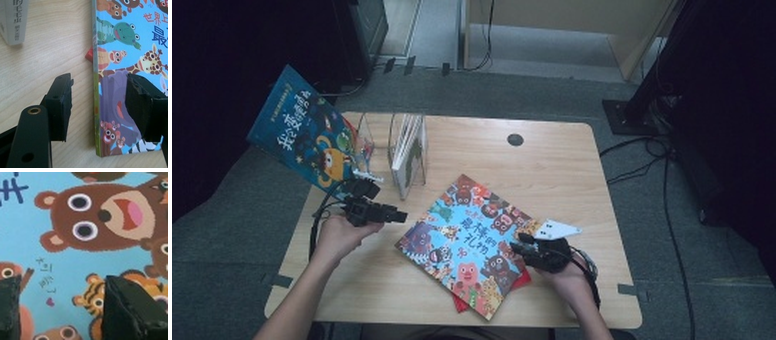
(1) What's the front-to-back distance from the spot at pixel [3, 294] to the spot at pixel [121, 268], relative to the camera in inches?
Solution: By about 1.9 inches.
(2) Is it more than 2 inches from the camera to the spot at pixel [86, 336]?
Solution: yes
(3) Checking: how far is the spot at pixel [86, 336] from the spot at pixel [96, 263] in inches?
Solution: About 1.3 inches apart.
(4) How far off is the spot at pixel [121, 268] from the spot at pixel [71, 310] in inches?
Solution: The distance is about 1.1 inches.
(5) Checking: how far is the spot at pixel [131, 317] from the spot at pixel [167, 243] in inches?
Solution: Close to 2.8 inches.
